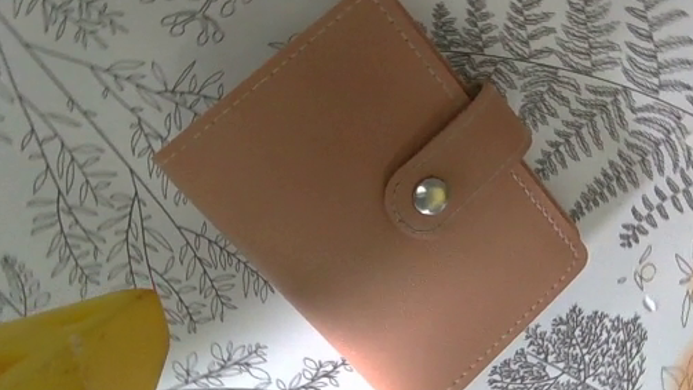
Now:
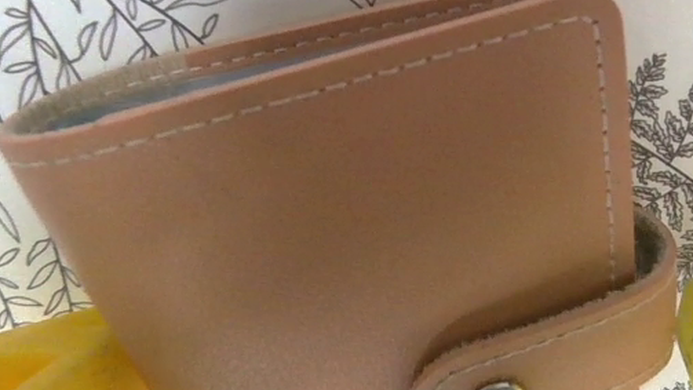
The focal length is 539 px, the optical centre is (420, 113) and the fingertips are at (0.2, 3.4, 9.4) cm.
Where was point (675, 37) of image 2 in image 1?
out of view
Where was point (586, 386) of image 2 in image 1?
[481, 169]
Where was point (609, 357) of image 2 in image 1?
[479, 148]
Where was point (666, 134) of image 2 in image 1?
[470, 39]
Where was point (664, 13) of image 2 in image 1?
out of view
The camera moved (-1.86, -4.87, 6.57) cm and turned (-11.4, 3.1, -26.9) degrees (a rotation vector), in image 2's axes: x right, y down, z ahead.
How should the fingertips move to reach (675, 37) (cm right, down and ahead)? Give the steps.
Match in image 1: out of view, so can't triangulate
Estimated depth ≈ 8.2 cm
Right of the camera = (x − centre x) × depth / focal length = (675 − 420) × 8.2 / 539 = 3.9 cm
Down from the camera = (y − centre y) × depth / focal length = (37 − 113) × 8.2 / 539 = -1.2 cm
Offset = (right, down, depth) − fingertips = (3.9, -1.2, 8.2) − (0.2, 3.4, 9.4) = (3.7, -4.6, -1.2) cm
Between the fingers? no
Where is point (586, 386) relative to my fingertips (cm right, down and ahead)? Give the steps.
Match in image 1: (481, 169)
Lens distortion: small
Without the rotation = (481, 169) rotated by (11.4, -3.1, 26.9) degrees = (445, 80)
Shift in y = 80 − 386 = -306 px
Pixels from centre = 80 − 113 = -33 px
Depth = (focal length × move down − pixels from centre × move ahead) / shift = (539 × (-4.87) − (-33) × 6.57) / (-306) = (-2624.93 − (-216.81)) / (-306) = -2408.12 / (-306) = 7.9 cm
Right of the camera = (x − centre x) × depth / focal length = (586 − 420) × 7.9 / 539 = 2.4 cm
Down from the camera = (y − centre y) × depth / focal length = (386 − 113) × 7.9 / 539 = 4.0 cm
Offset = (right, down, depth) − fingertips = (2.4, 4.0, 7.9) − (0.2, 3.4, 9.4) = (2.2, 0.6, -1.5) cm
Between the fingers? maybe
